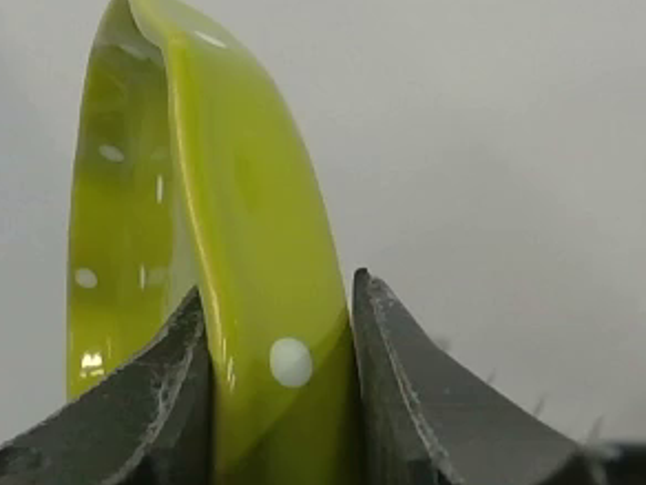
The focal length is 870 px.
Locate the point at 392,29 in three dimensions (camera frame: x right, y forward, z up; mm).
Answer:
(34, 418, 104)

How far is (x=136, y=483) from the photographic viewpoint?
64 mm

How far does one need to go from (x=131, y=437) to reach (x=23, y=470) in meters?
0.01

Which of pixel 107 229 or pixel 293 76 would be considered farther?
pixel 293 76

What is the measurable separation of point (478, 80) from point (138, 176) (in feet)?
0.75

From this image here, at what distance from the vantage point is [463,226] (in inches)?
17.59

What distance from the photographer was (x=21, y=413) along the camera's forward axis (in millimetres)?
675

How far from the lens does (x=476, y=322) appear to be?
46.7 centimetres

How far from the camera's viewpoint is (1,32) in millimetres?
521

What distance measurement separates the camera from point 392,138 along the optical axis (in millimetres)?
443

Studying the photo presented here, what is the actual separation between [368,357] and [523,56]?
0.31 metres

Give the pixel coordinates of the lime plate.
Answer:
(182,162)

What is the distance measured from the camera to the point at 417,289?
474 mm

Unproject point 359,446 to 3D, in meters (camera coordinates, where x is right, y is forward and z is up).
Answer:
(0.005, 0.115, -0.026)

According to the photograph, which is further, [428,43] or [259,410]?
[428,43]

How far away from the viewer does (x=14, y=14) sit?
511mm

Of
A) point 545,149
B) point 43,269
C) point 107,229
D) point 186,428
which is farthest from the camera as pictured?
point 43,269

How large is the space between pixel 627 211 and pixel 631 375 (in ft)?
0.29
